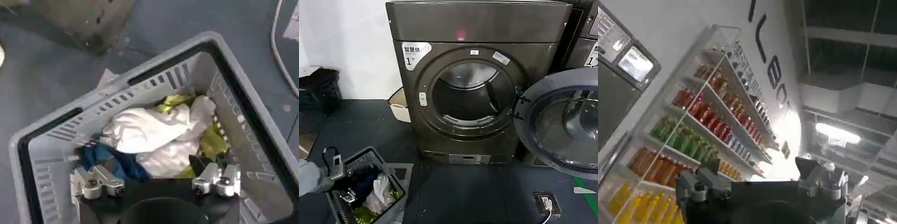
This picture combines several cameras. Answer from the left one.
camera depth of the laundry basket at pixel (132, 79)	13.3 inches.
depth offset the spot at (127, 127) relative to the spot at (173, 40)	-5.6 inches.
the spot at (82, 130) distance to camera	16.8 inches.
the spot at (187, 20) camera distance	21.6 inches.
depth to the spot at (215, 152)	16.6 inches.
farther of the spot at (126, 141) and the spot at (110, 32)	The spot at (110, 32).
